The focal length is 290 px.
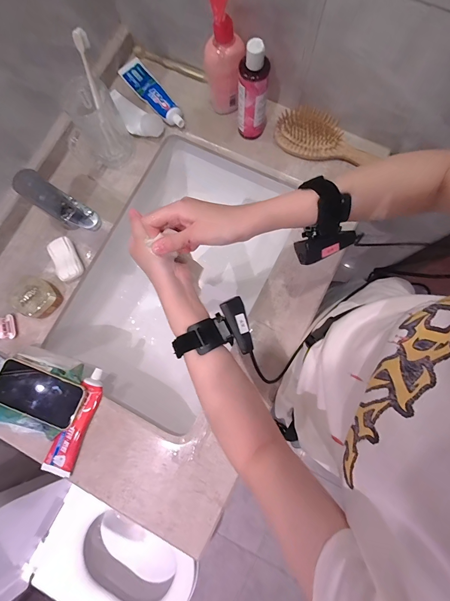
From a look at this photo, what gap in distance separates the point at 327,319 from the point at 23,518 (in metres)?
1.31

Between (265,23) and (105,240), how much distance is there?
0.45m

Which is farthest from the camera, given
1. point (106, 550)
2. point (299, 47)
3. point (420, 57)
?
point (106, 550)

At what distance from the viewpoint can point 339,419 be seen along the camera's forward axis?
29.9cm

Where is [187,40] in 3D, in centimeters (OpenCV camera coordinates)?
(-7.3, -50.8, 56.6)

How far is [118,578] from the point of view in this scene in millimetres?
959

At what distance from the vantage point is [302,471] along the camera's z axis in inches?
10.74

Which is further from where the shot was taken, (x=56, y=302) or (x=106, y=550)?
(x=106, y=550)

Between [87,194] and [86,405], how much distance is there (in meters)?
0.41

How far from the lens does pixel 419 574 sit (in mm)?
146

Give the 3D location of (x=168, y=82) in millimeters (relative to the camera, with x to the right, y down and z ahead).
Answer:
(-119, -457, 609)

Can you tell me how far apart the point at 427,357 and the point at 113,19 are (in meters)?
0.80

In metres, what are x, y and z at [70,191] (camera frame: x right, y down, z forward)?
(-0.308, -0.218, 0.578)

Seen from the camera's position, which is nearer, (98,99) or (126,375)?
(98,99)

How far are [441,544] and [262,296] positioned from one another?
1.321 ft

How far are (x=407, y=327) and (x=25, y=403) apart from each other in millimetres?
567

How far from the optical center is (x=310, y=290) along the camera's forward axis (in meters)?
0.52

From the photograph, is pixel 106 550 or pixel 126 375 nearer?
pixel 126 375

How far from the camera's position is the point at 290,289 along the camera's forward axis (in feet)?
1.71

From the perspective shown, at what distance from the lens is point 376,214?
324 mm

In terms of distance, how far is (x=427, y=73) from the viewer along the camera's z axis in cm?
42.2

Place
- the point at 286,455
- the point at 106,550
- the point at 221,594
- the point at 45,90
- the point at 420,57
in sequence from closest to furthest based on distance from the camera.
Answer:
the point at 286,455
the point at 420,57
the point at 45,90
the point at 106,550
the point at 221,594

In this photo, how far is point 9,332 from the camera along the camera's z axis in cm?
52.7
